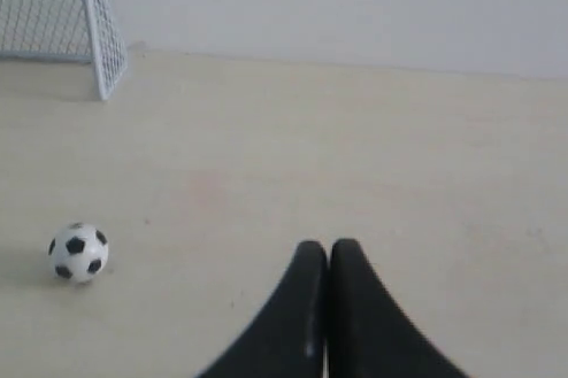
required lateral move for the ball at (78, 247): left
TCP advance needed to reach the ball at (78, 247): 21 cm
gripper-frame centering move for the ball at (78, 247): left 16 cm and down 12 cm
